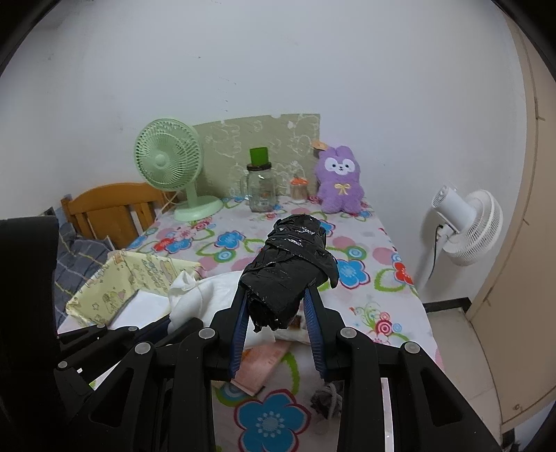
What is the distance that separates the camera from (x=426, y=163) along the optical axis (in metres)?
0.612

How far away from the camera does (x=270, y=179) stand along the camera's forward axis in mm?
606

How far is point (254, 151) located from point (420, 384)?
0.604m

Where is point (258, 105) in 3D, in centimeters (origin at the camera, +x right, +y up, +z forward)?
(-5.8, 43.4, 60.0)

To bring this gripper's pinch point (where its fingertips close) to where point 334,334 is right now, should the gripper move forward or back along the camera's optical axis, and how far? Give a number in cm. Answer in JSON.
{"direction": "back", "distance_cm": 5.0}

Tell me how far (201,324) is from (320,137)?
26.00 inches

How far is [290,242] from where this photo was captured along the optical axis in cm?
13.7

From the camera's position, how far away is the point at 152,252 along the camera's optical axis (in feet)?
1.624

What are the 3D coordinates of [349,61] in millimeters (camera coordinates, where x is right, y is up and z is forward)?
(232, 563, 479)

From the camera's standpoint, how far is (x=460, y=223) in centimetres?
51.6

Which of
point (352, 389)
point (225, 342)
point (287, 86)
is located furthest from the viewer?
point (287, 86)

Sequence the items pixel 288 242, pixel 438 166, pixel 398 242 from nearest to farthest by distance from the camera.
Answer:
1. pixel 288 242
2. pixel 438 166
3. pixel 398 242

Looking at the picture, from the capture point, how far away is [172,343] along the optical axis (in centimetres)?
11.2

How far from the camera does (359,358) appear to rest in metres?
0.062

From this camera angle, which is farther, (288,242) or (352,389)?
(288,242)

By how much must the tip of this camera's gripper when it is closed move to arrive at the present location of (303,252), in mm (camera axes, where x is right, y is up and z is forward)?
(16, 28, 3)

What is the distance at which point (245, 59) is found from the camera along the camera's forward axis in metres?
0.512

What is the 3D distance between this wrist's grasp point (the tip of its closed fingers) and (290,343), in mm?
177

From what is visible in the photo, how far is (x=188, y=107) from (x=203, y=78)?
0.393 feet

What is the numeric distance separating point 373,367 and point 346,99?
0.722 metres

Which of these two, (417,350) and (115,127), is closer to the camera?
(417,350)

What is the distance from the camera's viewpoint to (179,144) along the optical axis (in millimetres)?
478

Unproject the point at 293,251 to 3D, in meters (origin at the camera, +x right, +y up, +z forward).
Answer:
(0.011, -0.008, 0.131)

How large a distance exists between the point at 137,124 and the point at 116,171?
10.43 inches

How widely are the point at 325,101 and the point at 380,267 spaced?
530mm

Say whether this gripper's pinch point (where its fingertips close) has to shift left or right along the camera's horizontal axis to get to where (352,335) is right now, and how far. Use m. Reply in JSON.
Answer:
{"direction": "right", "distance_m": 0.029}

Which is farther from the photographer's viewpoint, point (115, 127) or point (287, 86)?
point (115, 127)
